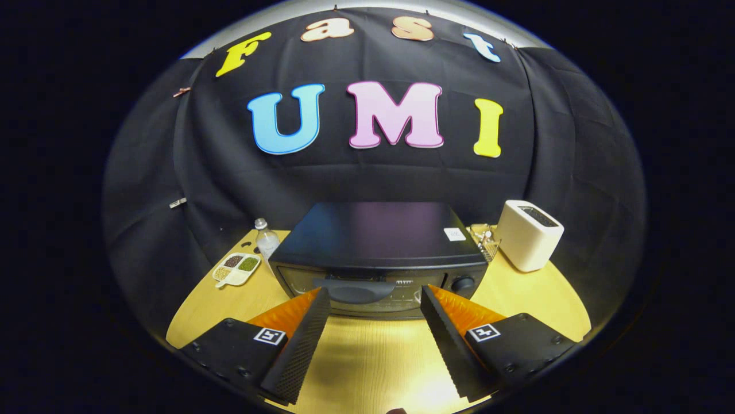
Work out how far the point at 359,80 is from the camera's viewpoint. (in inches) Approx. 20.5 in
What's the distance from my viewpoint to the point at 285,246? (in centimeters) Approx. 26.8 cm
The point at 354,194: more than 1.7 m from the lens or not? No
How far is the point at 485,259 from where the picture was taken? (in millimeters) Approx. 215 mm
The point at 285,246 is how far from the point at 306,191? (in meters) Approx. 0.496 m
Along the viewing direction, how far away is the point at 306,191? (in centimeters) Approx. 71.9 cm
